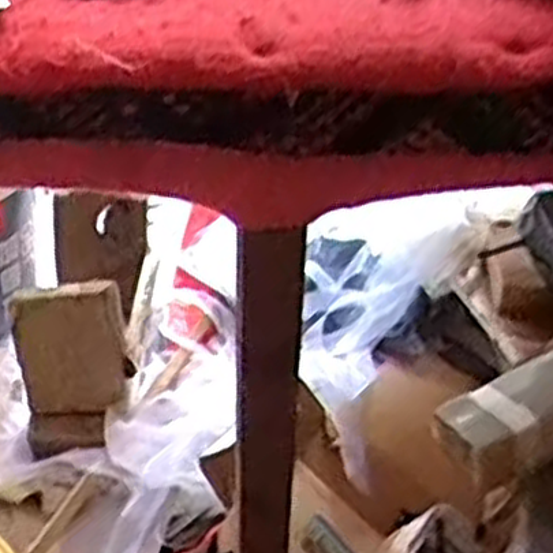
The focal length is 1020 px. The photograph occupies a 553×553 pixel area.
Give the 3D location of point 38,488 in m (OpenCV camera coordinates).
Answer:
(-0.292, 0.261, 1.226)

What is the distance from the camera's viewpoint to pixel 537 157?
416 mm

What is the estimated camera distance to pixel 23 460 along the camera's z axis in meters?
1.234

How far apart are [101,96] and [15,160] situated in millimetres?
47

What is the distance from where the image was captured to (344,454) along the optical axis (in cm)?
122.0

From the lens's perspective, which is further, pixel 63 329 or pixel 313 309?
pixel 313 309

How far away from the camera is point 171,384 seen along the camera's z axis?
132.1cm

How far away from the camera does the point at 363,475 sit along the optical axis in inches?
46.73

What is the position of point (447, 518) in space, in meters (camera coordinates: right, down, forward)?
(0.193, 0.275, 1.172)

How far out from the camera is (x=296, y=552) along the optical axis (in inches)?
42.63

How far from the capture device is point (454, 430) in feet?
3.456

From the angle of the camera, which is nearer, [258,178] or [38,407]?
[258,178]

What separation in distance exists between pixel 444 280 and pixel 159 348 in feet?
1.299

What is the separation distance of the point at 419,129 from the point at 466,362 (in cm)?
104.3

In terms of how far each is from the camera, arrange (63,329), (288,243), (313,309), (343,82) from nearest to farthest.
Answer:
(343,82) → (288,243) → (63,329) → (313,309)

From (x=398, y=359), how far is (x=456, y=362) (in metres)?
0.083

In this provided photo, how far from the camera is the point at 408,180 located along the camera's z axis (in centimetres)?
41.3

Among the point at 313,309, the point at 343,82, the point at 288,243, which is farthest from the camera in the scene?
the point at 313,309

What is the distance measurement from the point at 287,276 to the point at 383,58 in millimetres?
117

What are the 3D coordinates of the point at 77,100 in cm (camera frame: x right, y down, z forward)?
(-7.5, -6.6, 38.2)

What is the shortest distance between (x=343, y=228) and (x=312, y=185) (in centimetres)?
106.4

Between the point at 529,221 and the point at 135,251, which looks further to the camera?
the point at 135,251

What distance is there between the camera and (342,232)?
58.59 inches
